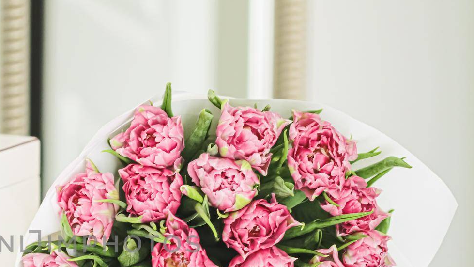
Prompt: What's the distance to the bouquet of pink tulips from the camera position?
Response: 1.19 meters.

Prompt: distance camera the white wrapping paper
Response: 1.27 meters.

